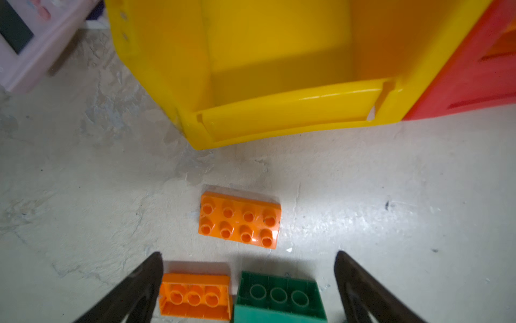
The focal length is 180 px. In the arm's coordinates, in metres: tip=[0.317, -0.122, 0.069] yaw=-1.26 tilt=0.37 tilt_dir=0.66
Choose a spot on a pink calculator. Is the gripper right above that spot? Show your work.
Pink calculator: pixel (40, 25)
Going straight down, the gripper lands at: (254, 219)
Error right in the picture ≈ -0.143 m
Error up in the picture ≈ 0.131 m
Picture right, in the arm's axes = (cos(yaw), sin(yaw)) = (cos(-1.26), sin(-1.26)) = (0.306, -0.952)
Picture up, in the arm's axes = (-sin(yaw), cos(yaw)) = (0.952, 0.306)
Move = error right × picture right + error up × picture up = -0.143 × (0.306, -0.952) + 0.131 × (0.952, 0.306) = (0.081, 0.176) m
Target = tip + move = (0.317, -0.122) + (0.081, 0.176) = (0.398, 0.054) m
Distance to move = √(0.081² + 0.176²) = 0.194 m
Lined up (within 0.02 m)? 0.194 ≥ 0.02, so no
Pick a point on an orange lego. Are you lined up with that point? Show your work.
Orange lego: pixel (237, 219)
Going straight down, the gripper lands at: (254, 219)
Error right in the picture ≈ -0.014 m
Error up in the picture ≈ -0.001 m
Picture right, in the arm's axes = (cos(yaw), sin(yaw)) = (cos(-1.26), sin(-1.26)) = (0.306, -0.952)
Picture up, in the arm's axes = (-sin(yaw), cos(yaw)) = (0.952, 0.306)
Move = error right × picture right + error up × picture up = -0.014 × (0.306, -0.952) + (-0.001) × (0.952, 0.306) = (-0.005, 0.013) m
Target = tip + move = (0.317, -0.122) + (-0.005, 0.013) = (0.312, -0.109) m
Distance to move = √((-0.005)² + 0.013²) = 0.014 m
Lined up (within 0.02 m)? 0.014 < 0.02, so yes
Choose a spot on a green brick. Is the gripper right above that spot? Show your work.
Green brick: pixel (273, 298)
Going straight down, the gripper lands at: (254, 219)
Error right in the picture ≈ 0.014 m
Error up in the picture ≈ -0.053 m
Picture right, in the arm's axes = (cos(yaw), sin(yaw)) = (cos(-1.26), sin(-1.26)) = (0.306, -0.952)
Picture up, in the arm's axes = (-sin(yaw), cos(yaw)) = (0.952, 0.306)
Move = error right × picture right + error up × picture up = 0.014 × (0.306, -0.952) + (-0.053) × (0.952, 0.306) = (-0.046, -0.030) m
Target = tip + move = (0.317, -0.122) + (-0.046, -0.030) = (0.271, -0.152) m
Distance to move = √((-0.046)² + (-0.030)²) = 0.055 m
Lined up (within 0.02 m)? 0.055 ≥ 0.02, so no
